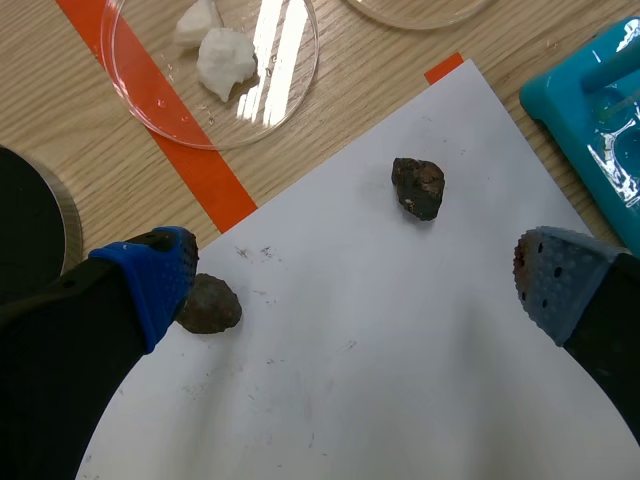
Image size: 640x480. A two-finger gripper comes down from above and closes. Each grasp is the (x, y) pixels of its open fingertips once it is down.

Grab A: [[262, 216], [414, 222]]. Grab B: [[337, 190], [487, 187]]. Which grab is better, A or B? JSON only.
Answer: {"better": "B", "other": "finger_hits_object"}

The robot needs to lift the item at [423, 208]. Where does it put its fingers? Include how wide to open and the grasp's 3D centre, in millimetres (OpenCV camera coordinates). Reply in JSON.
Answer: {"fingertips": [[365, 185], [458, 194]], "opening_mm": 42, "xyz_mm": [39, -25, 172]}

